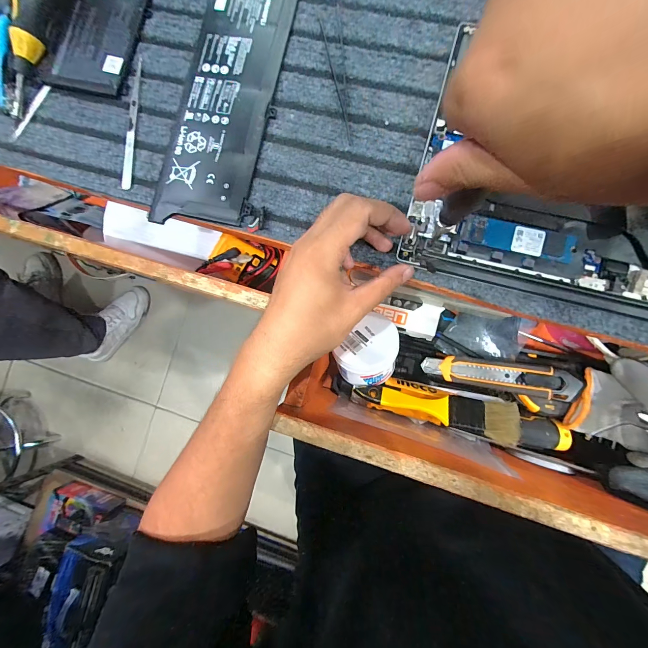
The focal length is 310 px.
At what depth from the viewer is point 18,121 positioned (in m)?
0.317

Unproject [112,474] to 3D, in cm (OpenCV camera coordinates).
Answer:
(-73.4, 52.1, 106.0)

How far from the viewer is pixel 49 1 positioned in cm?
31.0

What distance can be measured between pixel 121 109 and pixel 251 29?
0.150 metres

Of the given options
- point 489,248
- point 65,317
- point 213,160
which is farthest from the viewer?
point 65,317

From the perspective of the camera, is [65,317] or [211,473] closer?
[211,473]

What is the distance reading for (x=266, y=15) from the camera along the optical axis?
0.293m

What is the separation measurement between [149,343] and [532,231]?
1.196 metres

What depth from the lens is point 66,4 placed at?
316 millimetres

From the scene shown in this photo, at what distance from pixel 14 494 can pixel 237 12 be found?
1544mm

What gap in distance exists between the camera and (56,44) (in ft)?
1.043

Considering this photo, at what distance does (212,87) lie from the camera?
0.958 ft

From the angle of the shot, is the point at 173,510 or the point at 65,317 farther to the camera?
the point at 65,317

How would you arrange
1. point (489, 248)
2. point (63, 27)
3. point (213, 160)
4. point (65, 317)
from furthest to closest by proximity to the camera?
point (65, 317) > point (63, 27) > point (213, 160) > point (489, 248)

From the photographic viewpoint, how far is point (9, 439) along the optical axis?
1.109 m

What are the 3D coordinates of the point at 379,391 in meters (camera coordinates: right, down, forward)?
(0.066, 0.080, 0.364)

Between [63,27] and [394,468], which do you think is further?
[63,27]

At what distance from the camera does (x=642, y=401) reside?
12.16 inches

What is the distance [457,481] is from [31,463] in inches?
59.79

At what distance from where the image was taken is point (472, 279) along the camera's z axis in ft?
0.840

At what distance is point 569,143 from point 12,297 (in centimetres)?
100.2

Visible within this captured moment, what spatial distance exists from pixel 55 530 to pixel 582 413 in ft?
4.420

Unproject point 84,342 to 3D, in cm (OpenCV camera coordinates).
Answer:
(-76.2, 6.0, 97.3)
